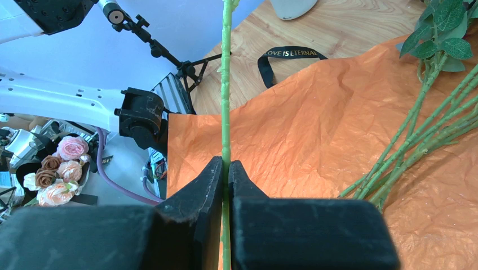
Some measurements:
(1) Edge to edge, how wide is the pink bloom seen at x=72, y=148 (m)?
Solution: 0.076
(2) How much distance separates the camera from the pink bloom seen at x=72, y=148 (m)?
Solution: 0.714
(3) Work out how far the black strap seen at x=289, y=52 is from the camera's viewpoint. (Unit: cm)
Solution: 46.5
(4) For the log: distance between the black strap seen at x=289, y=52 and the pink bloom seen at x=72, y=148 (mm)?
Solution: 672
